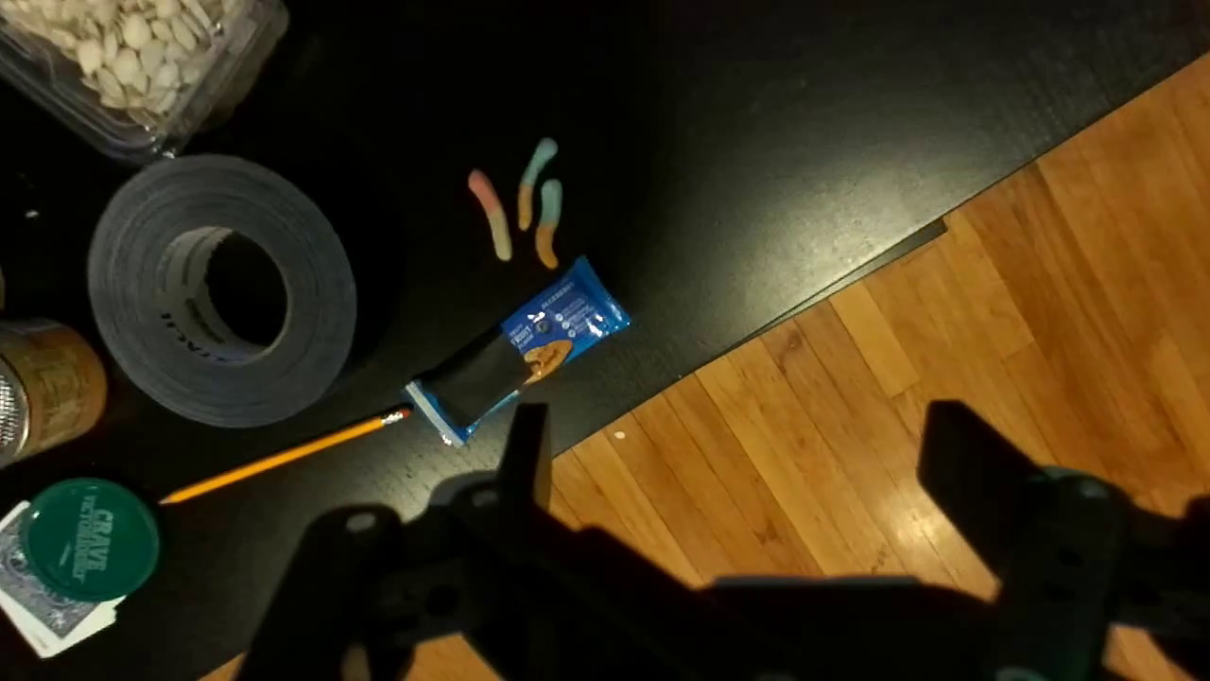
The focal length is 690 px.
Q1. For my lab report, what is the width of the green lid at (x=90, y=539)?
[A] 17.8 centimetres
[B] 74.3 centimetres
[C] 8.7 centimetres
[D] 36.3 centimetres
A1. [C]

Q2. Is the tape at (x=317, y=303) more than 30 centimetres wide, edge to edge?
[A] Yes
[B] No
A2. [B]

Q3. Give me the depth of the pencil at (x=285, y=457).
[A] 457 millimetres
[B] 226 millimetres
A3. [A]

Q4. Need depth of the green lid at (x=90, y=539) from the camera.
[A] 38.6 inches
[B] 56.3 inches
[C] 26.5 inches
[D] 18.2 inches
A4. [D]

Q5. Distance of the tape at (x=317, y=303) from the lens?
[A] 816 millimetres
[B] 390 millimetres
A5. [B]

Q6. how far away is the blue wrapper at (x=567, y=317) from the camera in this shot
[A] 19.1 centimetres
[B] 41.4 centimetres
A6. [B]

